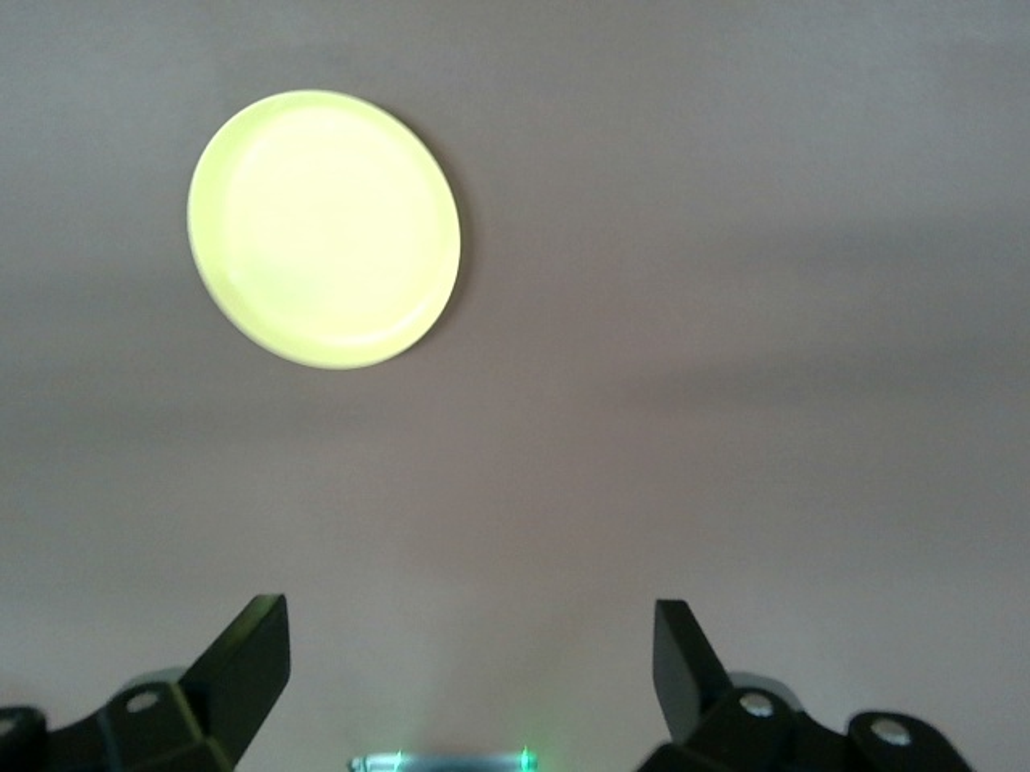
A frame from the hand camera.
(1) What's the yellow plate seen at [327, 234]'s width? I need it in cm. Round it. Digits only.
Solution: 19
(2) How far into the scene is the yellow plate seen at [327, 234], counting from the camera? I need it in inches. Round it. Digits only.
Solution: 17
